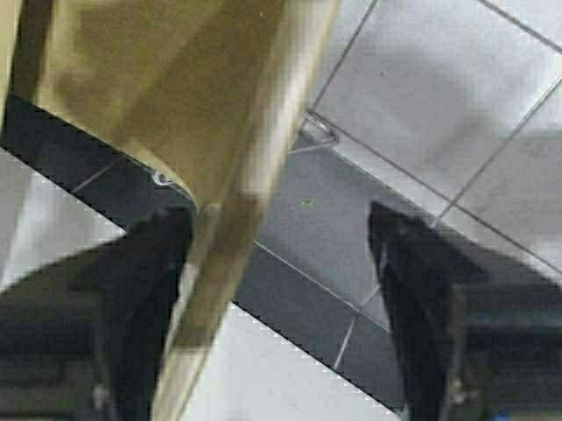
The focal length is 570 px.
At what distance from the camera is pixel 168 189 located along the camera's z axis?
3.493 feet

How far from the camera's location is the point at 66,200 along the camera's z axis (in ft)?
3.10

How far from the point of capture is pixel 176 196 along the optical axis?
1055mm
